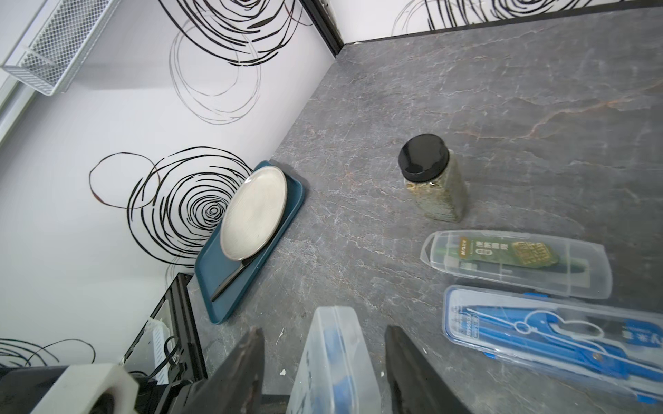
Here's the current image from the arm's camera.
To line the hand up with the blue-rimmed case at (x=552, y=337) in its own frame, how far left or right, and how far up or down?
Right: 17.4 cm / down: 7.6 cm.
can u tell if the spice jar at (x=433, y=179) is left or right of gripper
Right.
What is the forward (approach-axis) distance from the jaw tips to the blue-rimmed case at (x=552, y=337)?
About 5.6 cm.
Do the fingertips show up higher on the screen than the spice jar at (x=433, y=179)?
No.
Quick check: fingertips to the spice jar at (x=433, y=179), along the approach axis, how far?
About 13.4 cm.
